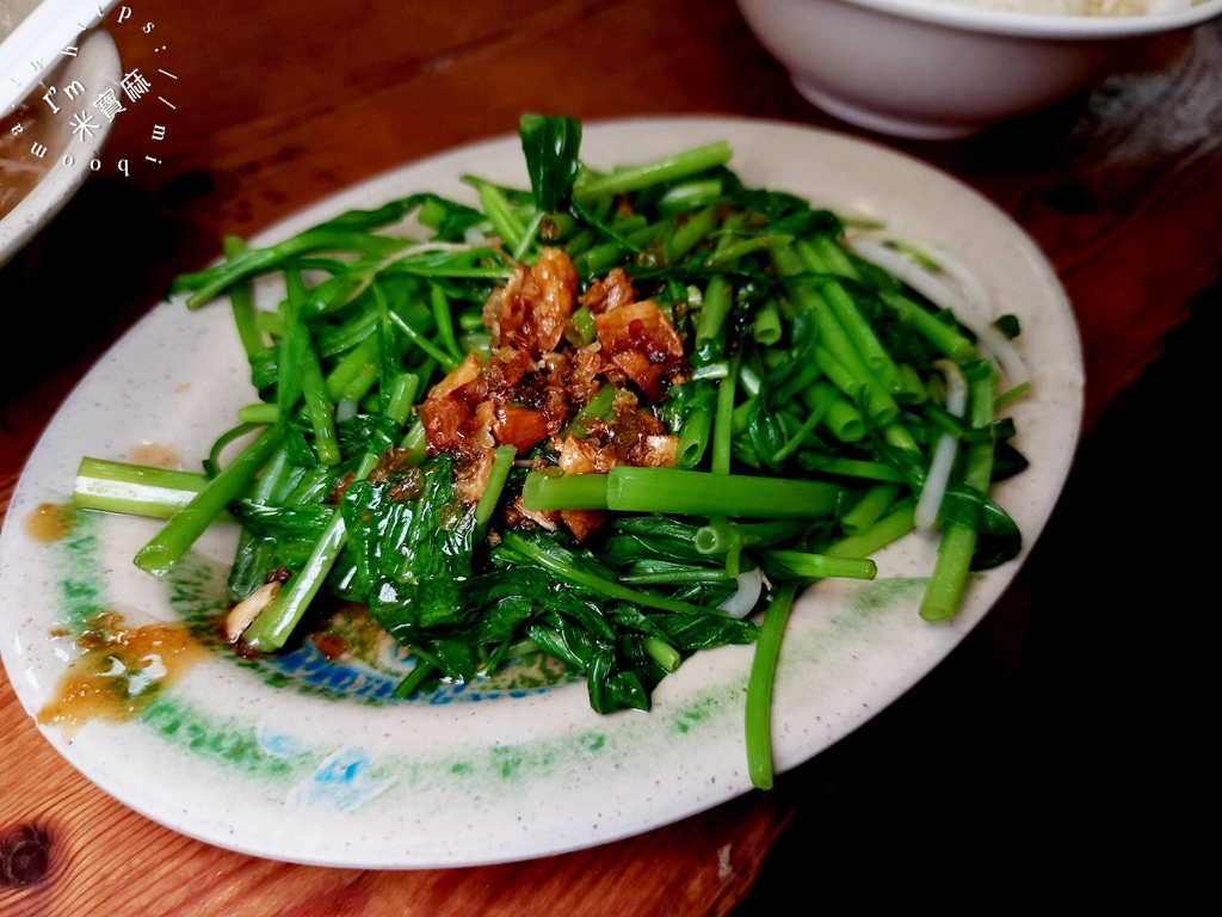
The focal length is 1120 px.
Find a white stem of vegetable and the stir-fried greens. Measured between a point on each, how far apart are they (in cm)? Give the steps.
White stem of vegetable: pixel (952, 301), depth ≈ 25.5 cm
Stir-fried greens: pixel (590, 423), depth ≈ 22.4 cm
Difference in the image plane ≈ 8.7 cm
Depth difference = 25.5 - 22.4 = 3.1 cm
Straight-line distance = sqrt(difference in the image plane^2 + depth difference^2) = sqrt(8.7^2 + 3.1^2) = 9.2 cm
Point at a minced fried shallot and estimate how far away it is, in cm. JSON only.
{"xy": [560, 383], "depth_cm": 23.1}
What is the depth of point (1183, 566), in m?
0.350
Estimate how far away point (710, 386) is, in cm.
23.3
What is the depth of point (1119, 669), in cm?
33.8
